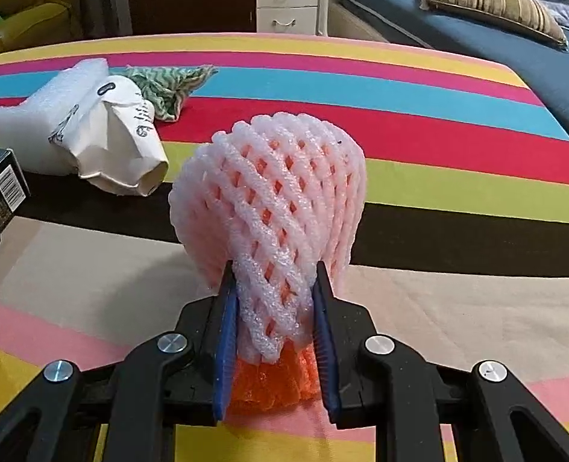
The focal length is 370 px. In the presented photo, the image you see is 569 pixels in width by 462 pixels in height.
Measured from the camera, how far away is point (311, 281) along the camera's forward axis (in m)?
0.11

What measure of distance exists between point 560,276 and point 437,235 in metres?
0.08

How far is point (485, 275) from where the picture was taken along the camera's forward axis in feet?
0.56

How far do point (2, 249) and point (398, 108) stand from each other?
303 millimetres

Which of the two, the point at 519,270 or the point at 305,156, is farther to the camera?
the point at 519,270

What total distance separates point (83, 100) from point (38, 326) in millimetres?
137

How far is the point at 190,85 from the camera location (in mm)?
253

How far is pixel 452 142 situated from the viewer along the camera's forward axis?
251 mm

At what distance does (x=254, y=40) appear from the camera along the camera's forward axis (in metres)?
0.38

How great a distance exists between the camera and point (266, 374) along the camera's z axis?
0.11 meters

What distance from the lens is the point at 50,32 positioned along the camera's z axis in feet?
3.16

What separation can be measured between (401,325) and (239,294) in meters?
0.08

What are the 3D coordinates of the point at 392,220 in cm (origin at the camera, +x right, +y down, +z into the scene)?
(5.9, -0.5, 19.8)

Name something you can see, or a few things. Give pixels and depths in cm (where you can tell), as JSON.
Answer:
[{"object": "orange net", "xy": [276, 382]}, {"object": "bed", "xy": [540, 68], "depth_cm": 73.2}, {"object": "green patterned wrapper", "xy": [174, 87], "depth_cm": 24.5}, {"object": "pink foam fruit net", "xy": [270, 200]}]

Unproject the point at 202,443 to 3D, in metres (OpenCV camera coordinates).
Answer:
(-0.029, 0.080, 0.120)

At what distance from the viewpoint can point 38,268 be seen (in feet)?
0.55

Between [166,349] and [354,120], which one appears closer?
[166,349]

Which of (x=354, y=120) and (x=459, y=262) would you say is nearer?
(x=459, y=262)
